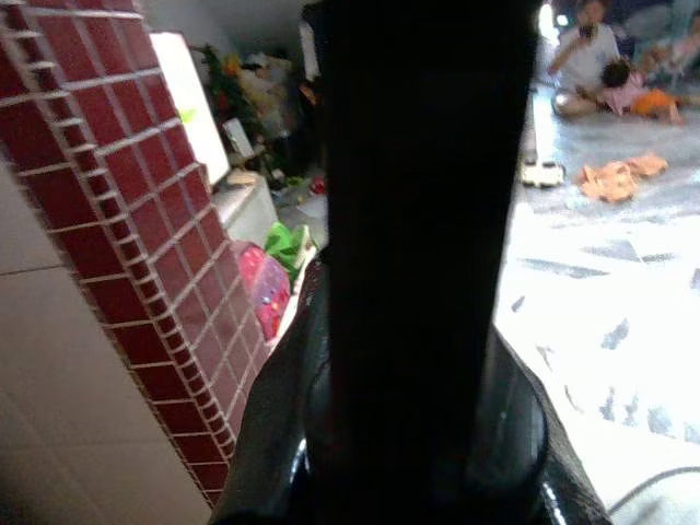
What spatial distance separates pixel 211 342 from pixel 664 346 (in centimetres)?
109.3

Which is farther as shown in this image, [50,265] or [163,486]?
[163,486]

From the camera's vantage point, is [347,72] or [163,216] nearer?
[347,72]

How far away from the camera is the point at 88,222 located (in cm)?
36.7

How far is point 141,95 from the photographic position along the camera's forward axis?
0.431 m

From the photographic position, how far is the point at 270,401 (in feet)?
0.225

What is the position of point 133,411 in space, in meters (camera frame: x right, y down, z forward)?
(-0.242, 0.167, 0.491)

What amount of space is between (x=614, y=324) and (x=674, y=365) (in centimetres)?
17.4

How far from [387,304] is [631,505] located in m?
1.006

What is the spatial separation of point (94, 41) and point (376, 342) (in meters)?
0.434

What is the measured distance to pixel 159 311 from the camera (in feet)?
1.353

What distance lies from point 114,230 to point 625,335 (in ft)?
3.915

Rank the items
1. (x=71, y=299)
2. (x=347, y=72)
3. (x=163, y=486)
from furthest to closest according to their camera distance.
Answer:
1. (x=163, y=486)
2. (x=71, y=299)
3. (x=347, y=72)

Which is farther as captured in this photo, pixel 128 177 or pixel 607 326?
pixel 607 326

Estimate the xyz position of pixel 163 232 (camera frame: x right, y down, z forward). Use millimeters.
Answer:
(-183, -27, 430)

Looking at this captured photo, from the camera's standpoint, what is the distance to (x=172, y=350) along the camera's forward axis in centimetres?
42.9

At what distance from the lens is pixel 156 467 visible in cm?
54.1

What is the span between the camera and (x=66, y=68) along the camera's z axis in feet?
1.115

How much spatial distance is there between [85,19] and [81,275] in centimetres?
21.6

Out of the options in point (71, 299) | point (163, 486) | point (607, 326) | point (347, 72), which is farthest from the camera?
point (607, 326)

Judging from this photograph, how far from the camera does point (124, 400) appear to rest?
0.483m

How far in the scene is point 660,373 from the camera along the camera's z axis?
1015 mm

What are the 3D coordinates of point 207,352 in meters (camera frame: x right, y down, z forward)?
(-0.155, 0.098, 0.473)
